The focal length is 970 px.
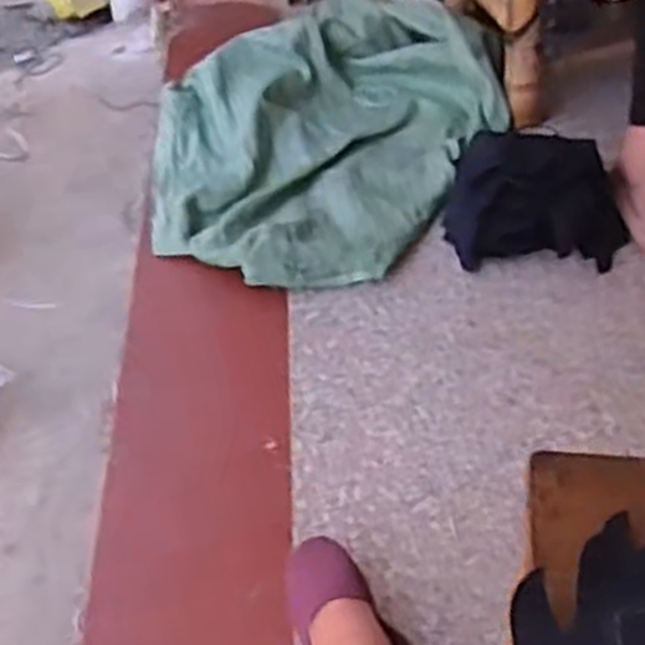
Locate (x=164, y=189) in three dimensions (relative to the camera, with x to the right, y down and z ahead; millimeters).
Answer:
(-233, -196, 1487)

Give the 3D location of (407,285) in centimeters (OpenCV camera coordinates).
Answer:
(11.6, -5.0, 132.9)

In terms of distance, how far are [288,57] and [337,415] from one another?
2.258 feet

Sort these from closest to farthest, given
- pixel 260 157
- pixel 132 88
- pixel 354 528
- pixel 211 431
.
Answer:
1. pixel 354 528
2. pixel 211 431
3. pixel 260 157
4. pixel 132 88

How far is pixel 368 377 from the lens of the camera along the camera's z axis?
1215 millimetres

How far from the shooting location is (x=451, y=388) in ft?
3.91

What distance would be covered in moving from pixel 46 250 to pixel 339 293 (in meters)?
0.46

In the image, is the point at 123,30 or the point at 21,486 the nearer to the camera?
the point at 21,486

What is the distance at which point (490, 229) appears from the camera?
4.360 ft

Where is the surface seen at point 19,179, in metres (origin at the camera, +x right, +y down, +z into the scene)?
(-0.482, -0.226, 1.612)

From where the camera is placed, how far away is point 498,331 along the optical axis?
4.131 feet

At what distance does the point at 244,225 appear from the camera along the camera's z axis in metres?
1.36

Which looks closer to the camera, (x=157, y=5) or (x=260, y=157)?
(x=260, y=157)

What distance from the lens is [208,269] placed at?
1351mm

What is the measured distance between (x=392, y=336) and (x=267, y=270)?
18.6 cm

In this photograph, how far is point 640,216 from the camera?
135.0cm

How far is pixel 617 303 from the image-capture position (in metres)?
1.28

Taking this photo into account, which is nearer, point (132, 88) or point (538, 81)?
point (538, 81)

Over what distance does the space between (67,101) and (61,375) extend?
68.1 centimetres

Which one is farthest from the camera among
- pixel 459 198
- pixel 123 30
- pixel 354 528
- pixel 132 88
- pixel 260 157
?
pixel 123 30

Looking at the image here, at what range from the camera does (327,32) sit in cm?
163.3

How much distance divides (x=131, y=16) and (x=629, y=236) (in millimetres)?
1091

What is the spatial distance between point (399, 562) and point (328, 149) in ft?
2.41
